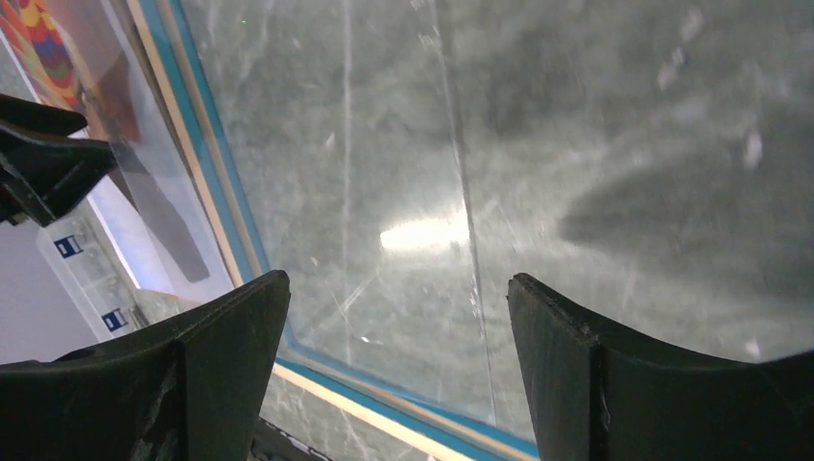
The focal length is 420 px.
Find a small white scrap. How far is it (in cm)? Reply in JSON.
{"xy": [753, 153], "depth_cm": 11.6}
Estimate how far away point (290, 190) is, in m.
0.256
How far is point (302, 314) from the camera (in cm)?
31.1
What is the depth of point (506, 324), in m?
0.196
